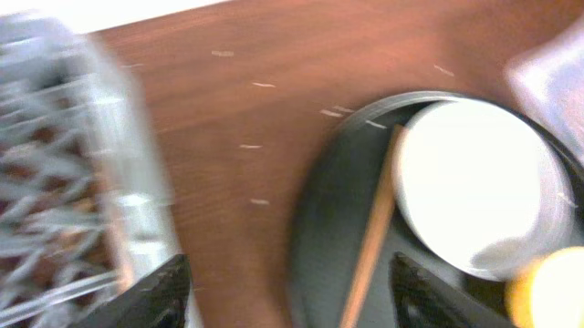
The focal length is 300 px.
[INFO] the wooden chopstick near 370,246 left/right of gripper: right
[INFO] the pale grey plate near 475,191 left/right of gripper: right
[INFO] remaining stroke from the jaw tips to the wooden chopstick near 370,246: 17.0 centimetres
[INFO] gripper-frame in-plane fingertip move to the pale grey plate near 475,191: right: 20.6 centimetres / down: 10.1 centimetres
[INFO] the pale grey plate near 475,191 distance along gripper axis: 21.3 centimetres
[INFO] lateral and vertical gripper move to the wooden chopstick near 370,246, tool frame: right: 8.2 centimetres / down: 14.2 centimetres
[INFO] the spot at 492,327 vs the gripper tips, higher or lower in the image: lower
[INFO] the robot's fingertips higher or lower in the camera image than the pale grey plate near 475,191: lower
